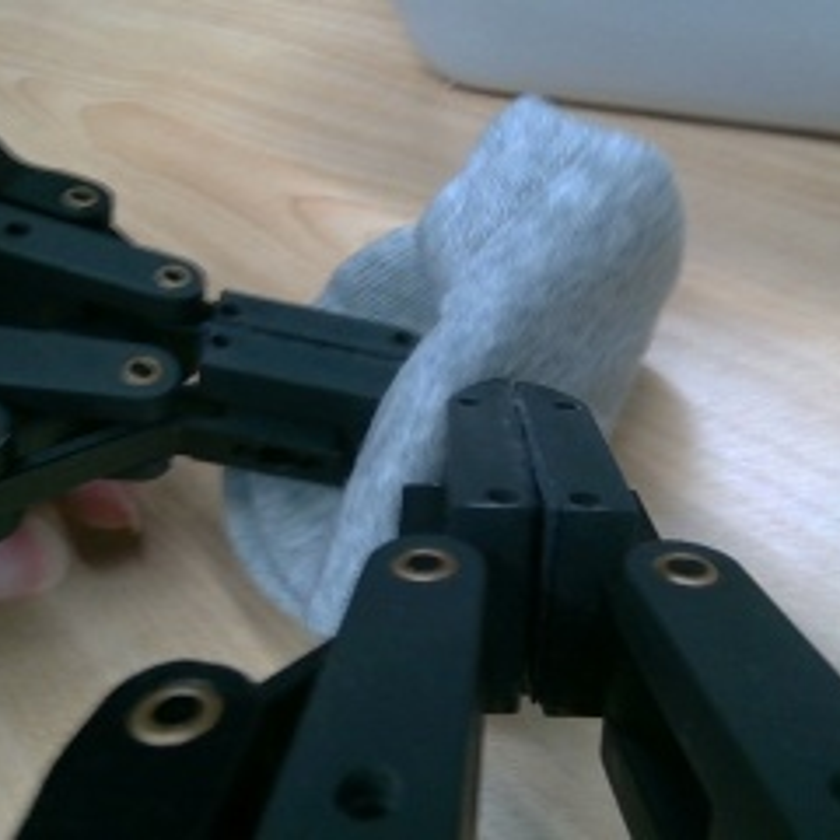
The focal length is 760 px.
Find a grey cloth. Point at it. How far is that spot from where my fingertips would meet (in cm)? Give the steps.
Where the fingertips would meet: pixel (506, 478), depth ~ 11.2 cm
Grey cloth: pixel (526, 274), depth ~ 9.0 cm
Forward = object depth - fingertip depth = 9.0 - 11.2 = -2.2 cm
Right of the fingertips ~ 0.1 cm
Down from the fingertips ~ -2.6 cm
Straight-line distance = sqrt(forward**2 + right**2 + down**2) = sqrt((-2.2)**2 + 0.1**2 + (-2.6)**2) = 3.4 cm
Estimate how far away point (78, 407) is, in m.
0.088
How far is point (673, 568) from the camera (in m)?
0.072
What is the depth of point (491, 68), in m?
0.190
